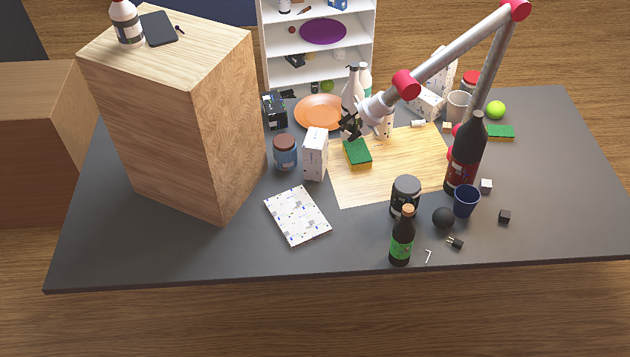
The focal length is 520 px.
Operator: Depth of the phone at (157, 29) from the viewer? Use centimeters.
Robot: around 131 cm
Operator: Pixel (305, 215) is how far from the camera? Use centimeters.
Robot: around 155 cm
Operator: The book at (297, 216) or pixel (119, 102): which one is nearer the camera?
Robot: pixel (119, 102)
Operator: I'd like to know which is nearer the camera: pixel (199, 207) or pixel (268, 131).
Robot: pixel (199, 207)
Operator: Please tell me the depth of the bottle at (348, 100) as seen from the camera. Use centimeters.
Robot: around 164 cm
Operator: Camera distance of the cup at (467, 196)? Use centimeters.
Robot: around 156 cm
